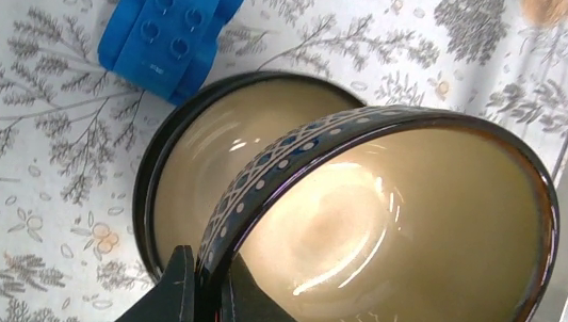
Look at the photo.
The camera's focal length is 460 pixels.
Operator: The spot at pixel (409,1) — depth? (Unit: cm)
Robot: 31.6 centimeters
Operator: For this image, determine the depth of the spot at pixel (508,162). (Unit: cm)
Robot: 14.5 centimeters
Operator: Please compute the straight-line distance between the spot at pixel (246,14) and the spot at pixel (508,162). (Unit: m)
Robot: 0.181 meters
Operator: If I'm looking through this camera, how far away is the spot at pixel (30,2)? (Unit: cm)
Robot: 23.2 centimeters
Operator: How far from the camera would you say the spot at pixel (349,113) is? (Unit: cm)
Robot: 13.5 centimeters
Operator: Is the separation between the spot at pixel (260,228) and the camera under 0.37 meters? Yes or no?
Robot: yes
